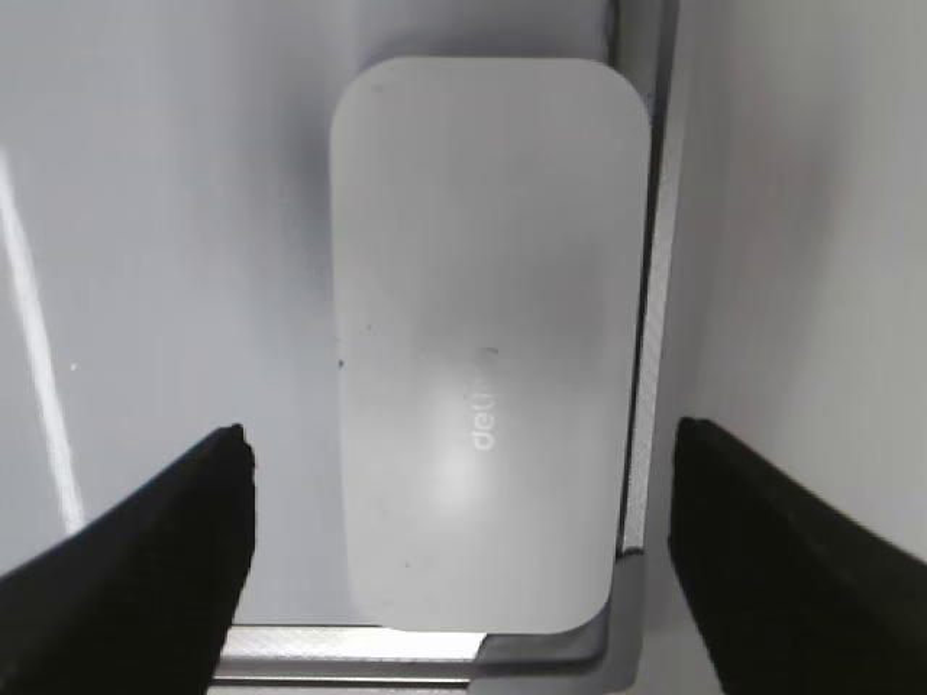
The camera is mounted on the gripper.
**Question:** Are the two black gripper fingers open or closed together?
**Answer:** Open

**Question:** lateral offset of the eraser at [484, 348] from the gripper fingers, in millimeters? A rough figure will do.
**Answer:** 6 to the right

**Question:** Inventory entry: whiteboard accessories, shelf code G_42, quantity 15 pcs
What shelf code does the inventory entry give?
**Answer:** G_42

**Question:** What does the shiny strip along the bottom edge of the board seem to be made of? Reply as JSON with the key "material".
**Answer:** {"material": "metal"}

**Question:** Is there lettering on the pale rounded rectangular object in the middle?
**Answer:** Yes, there is

